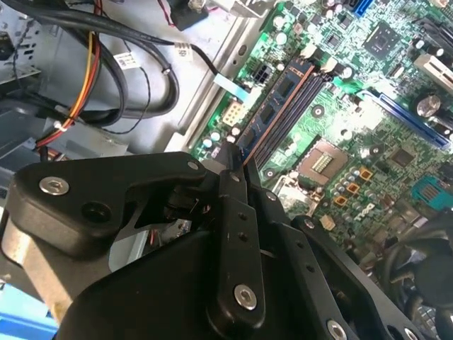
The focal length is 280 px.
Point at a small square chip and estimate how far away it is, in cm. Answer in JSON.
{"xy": [381, 42], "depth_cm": 22.6}
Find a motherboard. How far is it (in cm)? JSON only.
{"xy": [343, 118], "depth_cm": 25.8}
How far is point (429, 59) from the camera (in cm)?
22.0
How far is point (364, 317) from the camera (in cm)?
8.2
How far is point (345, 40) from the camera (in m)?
0.23
